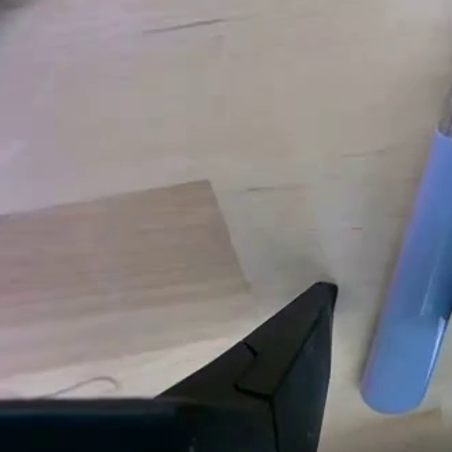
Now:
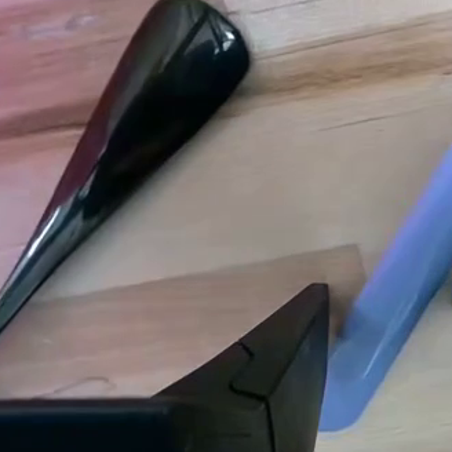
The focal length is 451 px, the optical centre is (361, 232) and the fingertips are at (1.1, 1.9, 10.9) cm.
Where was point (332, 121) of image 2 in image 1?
[159, 22]
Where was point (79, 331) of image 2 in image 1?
out of view
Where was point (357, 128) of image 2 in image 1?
[193, 33]
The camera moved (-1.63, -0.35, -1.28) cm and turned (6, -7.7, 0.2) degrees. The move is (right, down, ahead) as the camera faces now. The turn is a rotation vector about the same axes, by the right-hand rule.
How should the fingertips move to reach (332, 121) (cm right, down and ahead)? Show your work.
Match in image 1: (159, 22)
Lens distortion: small
Corrected for the turn = (159, 22) rotated by (-6, 7.7, -0.2) degrees = (234, 86)
Disparity in x = 234 − 332 = -98 px
Pixels from centre = 234 − 361 = -127 px
Depth = (focal length × move right − pixels from centre × move ahead) / disparity = (451 × (-1.63) − (-127) × (-1.28)) / (-98) = (-735.13 − 162.56) / (-98) = -897.69 / (-98) = 9.2 cm
Right of the camera = (x − centre x) × depth / focal length = (332 − 361) × 9.2 / 451 = -0.6 cm
Down from the camera = (y − centre y) × depth / focal length = (121 − 232) × 9.2 / 451 = -2.3 cm
Offset = (right, down, depth) − fingertips = (-0.6, -2.3, 9.2) − (1.1, 1.9, 10.9) = (-1.7, -4.2, -1.7) cm
Would the fingertips close on that exact spot? no
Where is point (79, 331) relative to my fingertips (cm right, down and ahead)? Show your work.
Match in image 1: out of view, so can't triangulate
Depth ≈ 11.1 cm
Right of the camera = (x − centre x) × depth / focal length = (79 − 361) × 11.1 / 451 = -6.9 cm
Down from the camera = (y − centre y) × depth / focal length = (331 − 232) × 11.1 / 451 = 2.4 cm
Offset = (right, down, depth) − fingertips = (-6.9, 2.4, 11.1) − (1.1, 1.9, 10.9) = (-8.0, 0.5, 0.2) cm
Would the fingertips close on that exact spot? no
